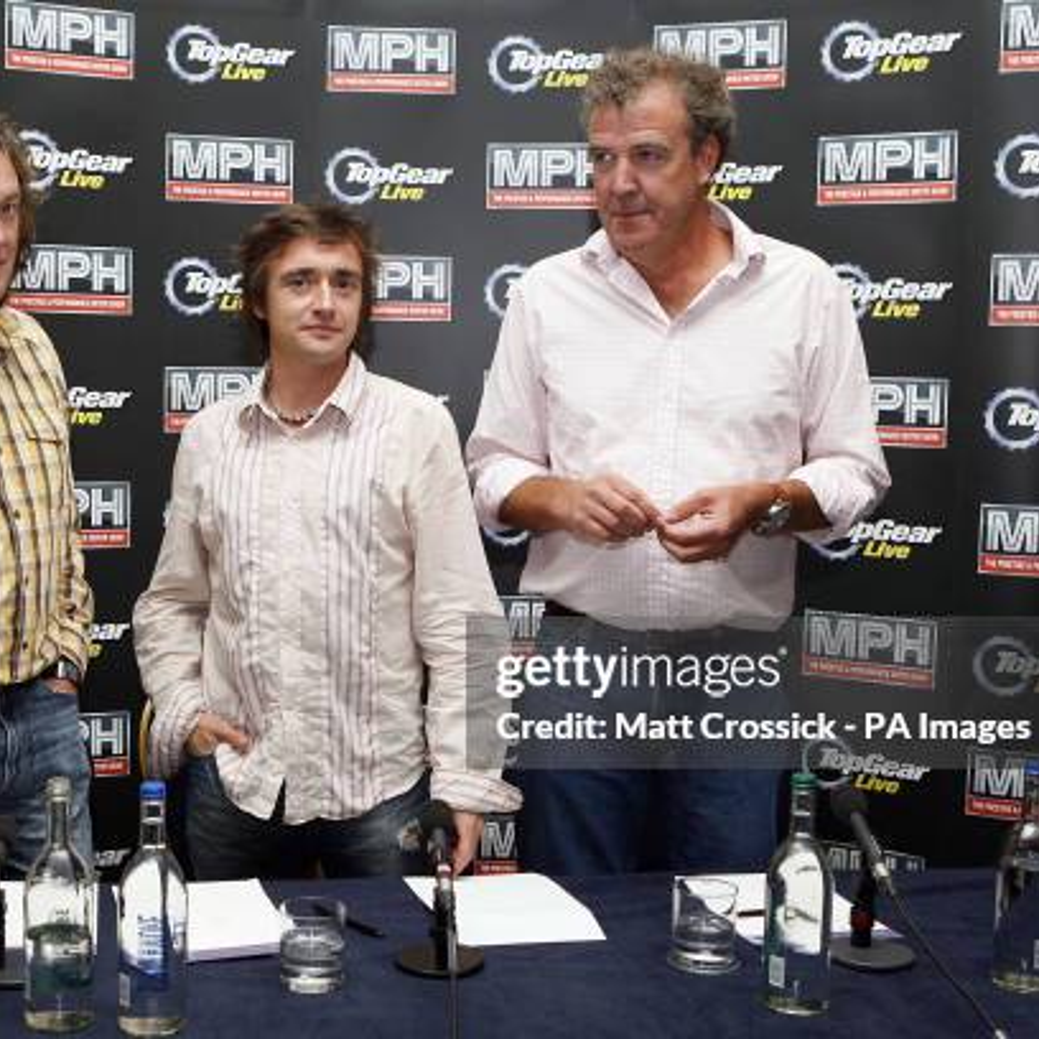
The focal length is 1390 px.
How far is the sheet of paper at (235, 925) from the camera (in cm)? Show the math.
Edge pixels: (187, 921), (283, 921)
Physical size across the line of sight ≈ 12.8 cm
Size in pixels = 283 - 187 = 96 px
Depth = focal length × physical size / size in pixels = 1390 × 12.8 / 96 = 185.3 cm
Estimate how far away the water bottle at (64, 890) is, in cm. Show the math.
Edge pixels: (61, 777), (60, 1032)
Physical size across the line of sight ≈ 29.3 cm
Size in pixels = √((61 - 60)² + (1032 - 777)²) = 255 px
Depth = focal length × physical size / size in pixels = 1390 × 29.3 / 255 = 159.7 cm
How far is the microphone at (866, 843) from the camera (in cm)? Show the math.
Edge pixels: (836, 781), (893, 894)
Physical size across the line of sight ≈ 16.0 cm
Size in pixels = √((893 - 836)² + (894 - 781)²) = 127 px
Depth = focal length × physical size / size in pixels = 1390 × 16.0 / 127 = 175.1 cm
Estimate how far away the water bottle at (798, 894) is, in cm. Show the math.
Edge pixels: (804, 772), (793, 1015)
Physical size across the line of sight ≈ 29.0 cm
Size in pixels = √((804 - 793)² + (1015 - 772)²) = 243 px
Depth = focal length × physical size / size in pixels = 1390 × 29.0 / 243 = 165.9 cm
